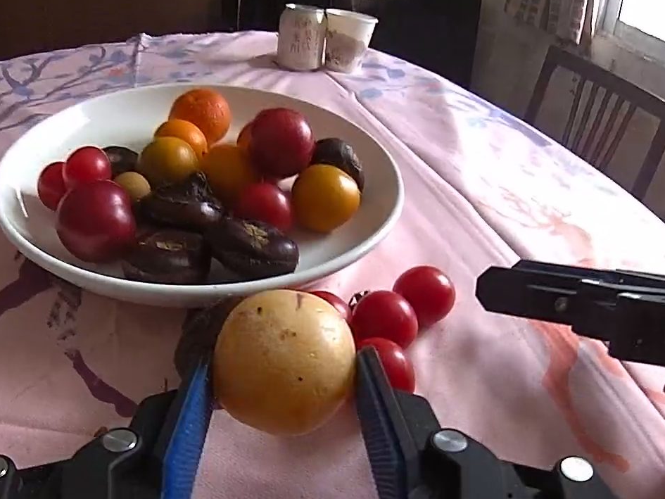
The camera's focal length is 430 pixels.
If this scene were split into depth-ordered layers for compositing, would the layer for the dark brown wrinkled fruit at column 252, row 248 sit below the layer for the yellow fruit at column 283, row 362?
Yes.

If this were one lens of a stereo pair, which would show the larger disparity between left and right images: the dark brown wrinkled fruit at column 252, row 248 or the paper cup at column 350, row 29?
The dark brown wrinkled fruit.

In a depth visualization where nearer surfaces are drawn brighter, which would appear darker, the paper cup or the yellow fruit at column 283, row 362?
The paper cup.

